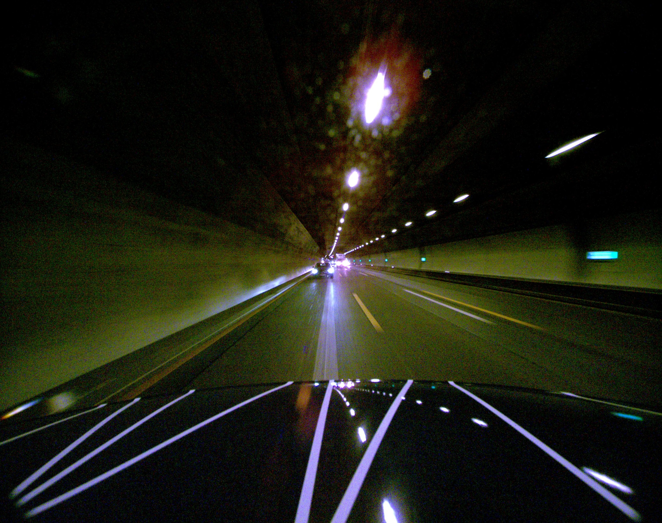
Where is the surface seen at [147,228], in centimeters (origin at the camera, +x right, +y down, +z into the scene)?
(-375, -72, 473)

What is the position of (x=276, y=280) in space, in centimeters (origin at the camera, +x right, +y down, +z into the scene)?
(-355, 106, 1484)

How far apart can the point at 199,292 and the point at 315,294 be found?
20.6 feet

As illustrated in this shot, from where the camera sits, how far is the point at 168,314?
5.08 metres

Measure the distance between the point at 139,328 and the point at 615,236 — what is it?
16.6 m

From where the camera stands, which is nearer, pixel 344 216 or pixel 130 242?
pixel 130 242

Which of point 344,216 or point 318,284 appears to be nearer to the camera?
point 318,284

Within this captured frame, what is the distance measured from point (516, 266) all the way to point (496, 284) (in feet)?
22.7

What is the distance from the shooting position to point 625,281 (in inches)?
371

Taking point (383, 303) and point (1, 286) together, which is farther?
point (383, 303)

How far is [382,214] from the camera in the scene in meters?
19.0

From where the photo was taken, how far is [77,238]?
3450 mm

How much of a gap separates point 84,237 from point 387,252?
47.8 m

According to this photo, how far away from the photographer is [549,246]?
12816 millimetres

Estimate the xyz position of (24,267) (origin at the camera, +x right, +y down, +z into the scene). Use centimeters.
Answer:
(-379, 4, 287)

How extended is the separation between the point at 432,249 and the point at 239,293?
24378mm

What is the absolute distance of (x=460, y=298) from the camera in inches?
366

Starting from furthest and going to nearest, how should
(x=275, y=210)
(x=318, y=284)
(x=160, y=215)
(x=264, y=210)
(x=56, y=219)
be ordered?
(x=318, y=284) > (x=275, y=210) > (x=264, y=210) > (x=160, y=215) > (x=56, y=219)

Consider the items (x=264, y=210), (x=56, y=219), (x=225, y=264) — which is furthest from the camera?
(x=264, y=210)

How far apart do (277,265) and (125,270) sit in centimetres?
1182

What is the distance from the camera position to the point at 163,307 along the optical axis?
5.00 meters

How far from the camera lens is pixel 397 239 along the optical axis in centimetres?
3723

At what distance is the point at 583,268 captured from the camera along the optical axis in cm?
1106
